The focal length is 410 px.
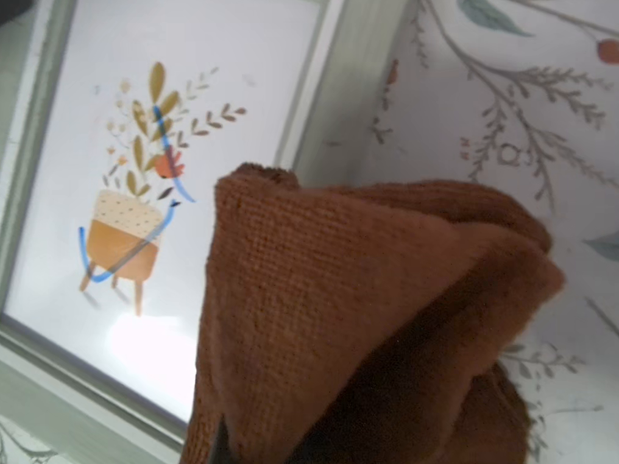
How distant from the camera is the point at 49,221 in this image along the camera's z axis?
164mm

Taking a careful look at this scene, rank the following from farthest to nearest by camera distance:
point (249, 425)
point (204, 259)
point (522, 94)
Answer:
point (204, 259) → point (522, 94) → point (249, 425)

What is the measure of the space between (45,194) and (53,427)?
96 millimetres

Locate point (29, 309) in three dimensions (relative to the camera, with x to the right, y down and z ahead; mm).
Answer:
(-125, 32, 170)

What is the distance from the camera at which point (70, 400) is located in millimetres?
170

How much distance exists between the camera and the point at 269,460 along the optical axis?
0.260 feet

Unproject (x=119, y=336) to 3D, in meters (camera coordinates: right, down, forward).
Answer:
(-0.079, 0.040, 0.162)

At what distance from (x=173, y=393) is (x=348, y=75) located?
12.9 centimetres

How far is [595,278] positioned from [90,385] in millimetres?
185

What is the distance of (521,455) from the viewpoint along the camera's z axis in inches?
5.31

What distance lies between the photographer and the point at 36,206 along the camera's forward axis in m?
0.164

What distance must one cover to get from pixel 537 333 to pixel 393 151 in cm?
6.7

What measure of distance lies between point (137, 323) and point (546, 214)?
0.147 metres

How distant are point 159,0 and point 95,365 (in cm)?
14.0

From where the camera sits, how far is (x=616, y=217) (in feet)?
0.420

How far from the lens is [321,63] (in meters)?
0.137

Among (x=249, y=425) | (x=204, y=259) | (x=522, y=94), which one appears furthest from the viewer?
(x=204, y=259)

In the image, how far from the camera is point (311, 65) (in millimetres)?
138

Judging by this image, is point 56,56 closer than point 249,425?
No

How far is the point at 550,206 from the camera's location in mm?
131

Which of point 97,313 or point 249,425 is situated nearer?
point 249,425

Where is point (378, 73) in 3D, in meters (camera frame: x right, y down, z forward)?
(0.022, -0.049, 0.135)

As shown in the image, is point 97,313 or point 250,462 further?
point 97,313
